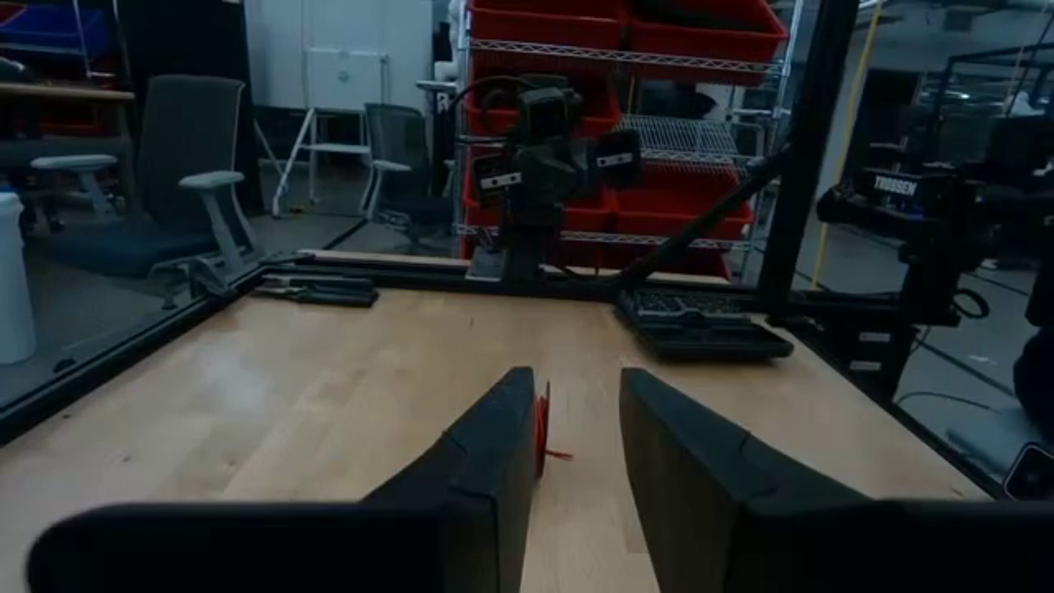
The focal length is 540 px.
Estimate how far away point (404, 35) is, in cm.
434.2
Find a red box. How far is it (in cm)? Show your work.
Position in the image: (587, 27)
Opposite edges: (473, 24), (620, 24)
Apparent size = 620 - 473 = 147 px
True size: about 48.9 cm
Distance from the camera = focal length * true size / apparent size = 540 * 48.9 / 147 = 179.6 cm
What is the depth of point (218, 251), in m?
1.94
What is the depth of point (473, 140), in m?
1.86
